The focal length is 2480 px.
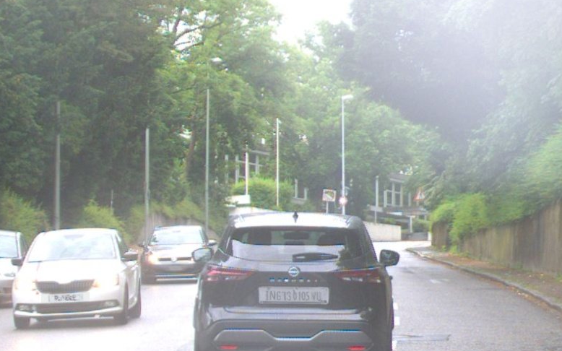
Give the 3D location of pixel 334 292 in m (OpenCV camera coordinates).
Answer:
(0.46, 1.02, 21.68)

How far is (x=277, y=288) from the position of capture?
21697mm

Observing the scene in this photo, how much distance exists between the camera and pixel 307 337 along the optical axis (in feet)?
71.0

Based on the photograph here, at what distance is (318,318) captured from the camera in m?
21.7

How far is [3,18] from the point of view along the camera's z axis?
51256 mm

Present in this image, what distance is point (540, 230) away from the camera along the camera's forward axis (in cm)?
7161

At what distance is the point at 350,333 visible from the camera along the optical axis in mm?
21623

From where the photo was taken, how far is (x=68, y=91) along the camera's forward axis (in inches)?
2598

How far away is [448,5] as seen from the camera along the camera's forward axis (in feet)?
243

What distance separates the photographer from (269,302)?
853 inches
